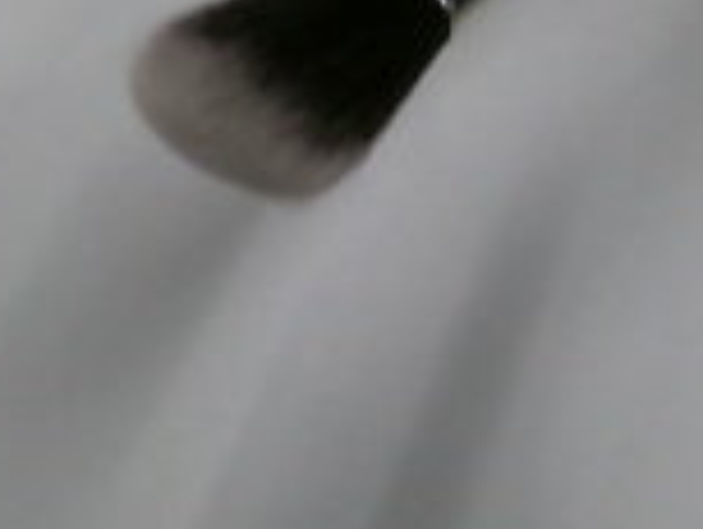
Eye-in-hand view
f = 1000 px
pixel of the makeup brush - 356,39
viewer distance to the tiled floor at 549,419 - tiled floor not visible
